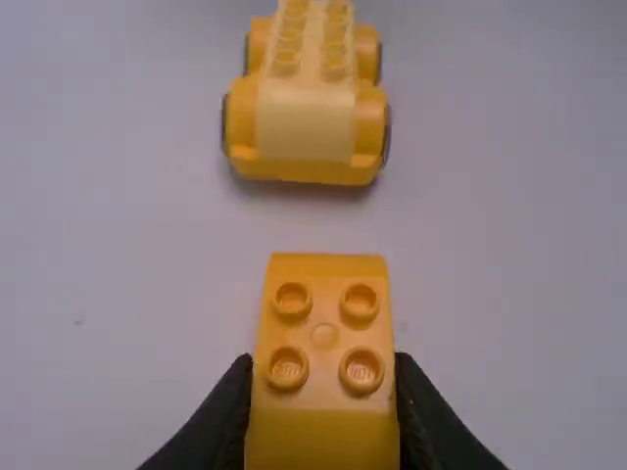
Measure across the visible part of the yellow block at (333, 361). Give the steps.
Actual size: about 3.1 cm
Opposite edges: (255, 361), (393, 361)
Size in the image = 393 - 255 = 138 px
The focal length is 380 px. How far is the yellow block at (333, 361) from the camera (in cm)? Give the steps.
Distance = focal length * actual size / size in the image = 380 * 3.1 / 138 = 8.5 cm
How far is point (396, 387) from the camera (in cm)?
8.1
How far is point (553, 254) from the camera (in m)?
0.138
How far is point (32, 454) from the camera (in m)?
0.092
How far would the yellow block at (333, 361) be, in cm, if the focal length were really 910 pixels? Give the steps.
Distance = focal length * actual size / size in the image = 910 * 3.1 / 138 = 20.4 cm
